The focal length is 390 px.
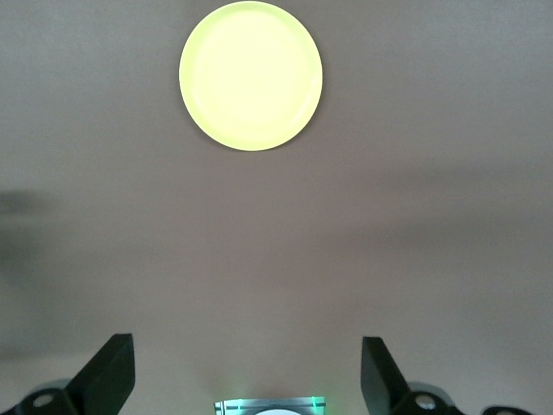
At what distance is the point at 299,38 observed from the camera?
1.609ft

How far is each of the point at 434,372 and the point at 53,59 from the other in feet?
2.484

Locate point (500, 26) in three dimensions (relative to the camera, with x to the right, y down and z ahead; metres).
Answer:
(0.292, -0.236, 0.497)

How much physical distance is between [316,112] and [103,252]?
380 mm

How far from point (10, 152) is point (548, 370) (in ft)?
3.032

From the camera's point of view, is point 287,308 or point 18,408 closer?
point 18,408

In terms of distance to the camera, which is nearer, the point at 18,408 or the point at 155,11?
the point at 18,408

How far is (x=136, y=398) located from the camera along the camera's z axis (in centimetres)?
67.3

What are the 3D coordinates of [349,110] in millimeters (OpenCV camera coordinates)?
(100, -133, 528)

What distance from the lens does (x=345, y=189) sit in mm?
562

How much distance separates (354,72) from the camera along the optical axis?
51.3 centimetres

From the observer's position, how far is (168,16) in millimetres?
491

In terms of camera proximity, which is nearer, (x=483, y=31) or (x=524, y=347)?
(x=483, y=31)

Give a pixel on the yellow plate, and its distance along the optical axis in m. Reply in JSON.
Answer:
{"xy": [250, 74], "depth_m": 0.509}

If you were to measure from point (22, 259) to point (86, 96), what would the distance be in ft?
0.903

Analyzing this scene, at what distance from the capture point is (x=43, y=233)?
0.579 metres

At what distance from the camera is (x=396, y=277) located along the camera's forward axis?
1.987 ft

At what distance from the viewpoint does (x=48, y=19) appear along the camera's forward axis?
0.490 m
